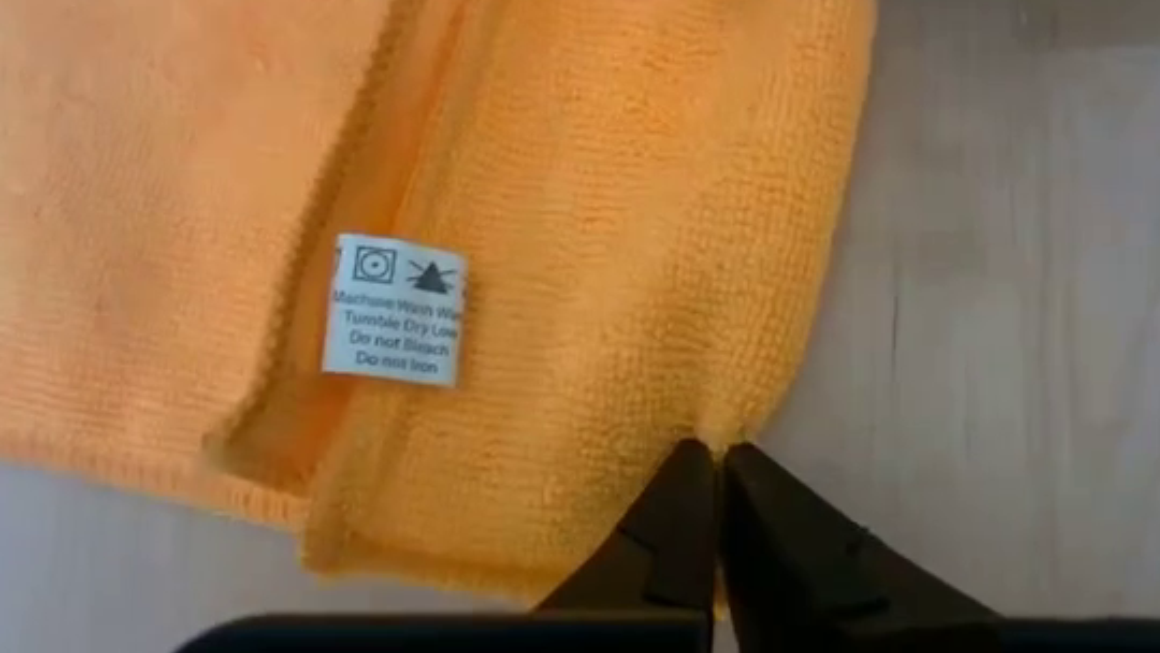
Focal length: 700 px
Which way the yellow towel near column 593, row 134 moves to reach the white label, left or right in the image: left.
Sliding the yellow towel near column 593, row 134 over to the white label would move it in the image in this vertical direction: down.
